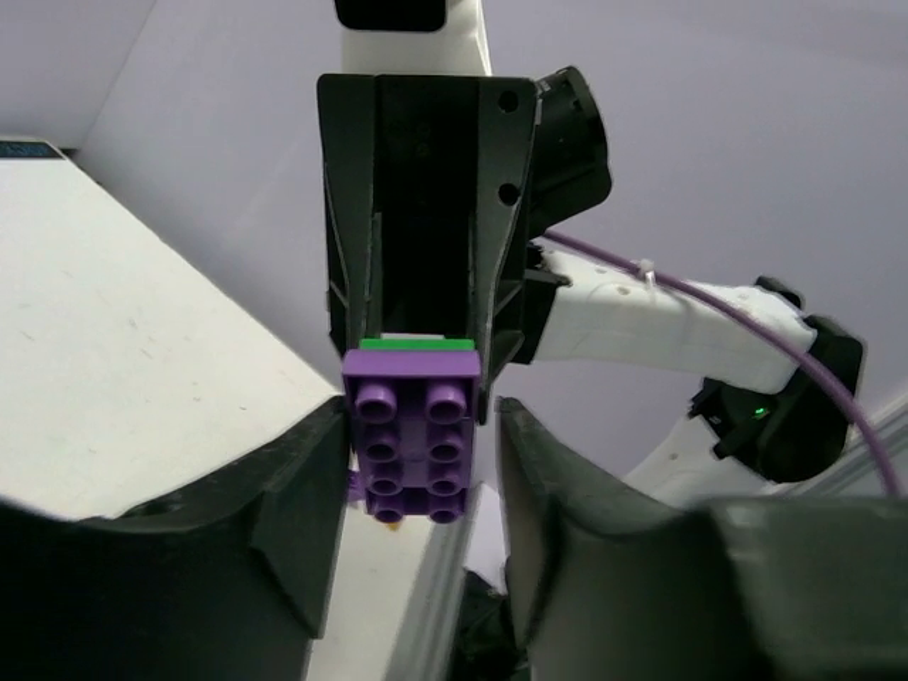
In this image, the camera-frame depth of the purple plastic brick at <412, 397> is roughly 13 centimetres.
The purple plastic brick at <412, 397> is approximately 3 centimetres in width.
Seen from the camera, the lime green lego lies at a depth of 14 centimetres.
